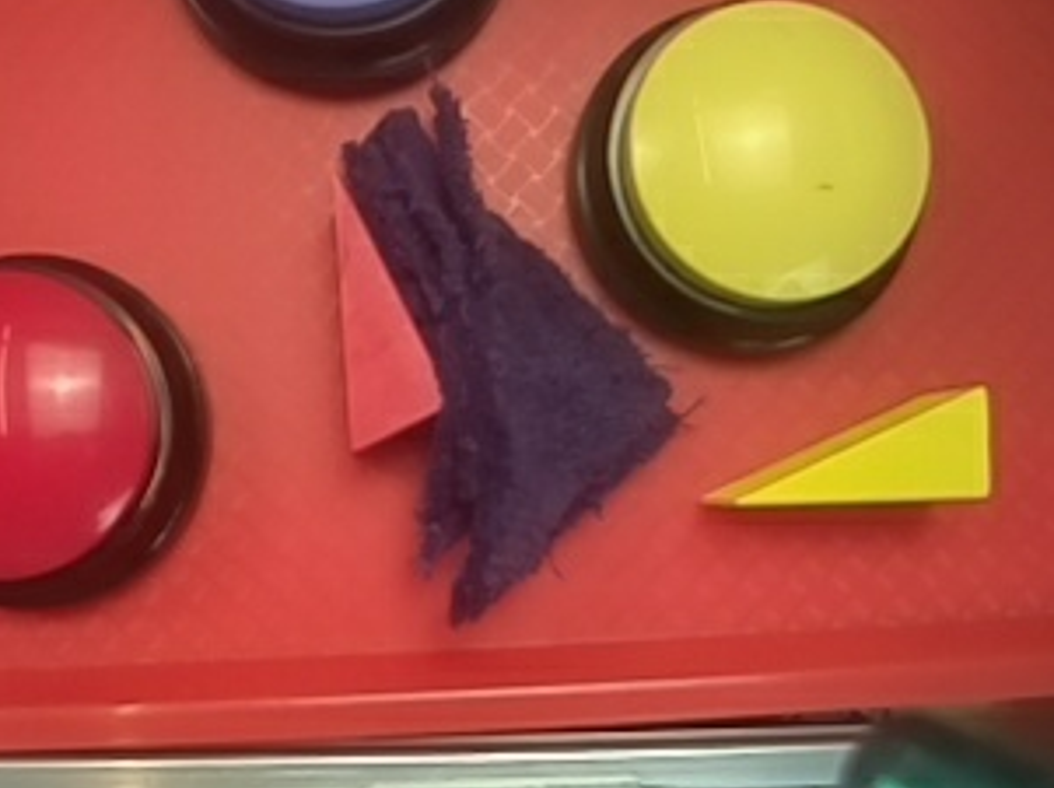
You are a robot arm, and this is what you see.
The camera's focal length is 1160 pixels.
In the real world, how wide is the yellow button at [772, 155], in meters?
0.072
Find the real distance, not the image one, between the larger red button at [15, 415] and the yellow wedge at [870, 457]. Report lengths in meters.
0.191
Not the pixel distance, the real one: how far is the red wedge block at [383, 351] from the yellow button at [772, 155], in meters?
0.098
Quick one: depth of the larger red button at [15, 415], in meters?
0.251
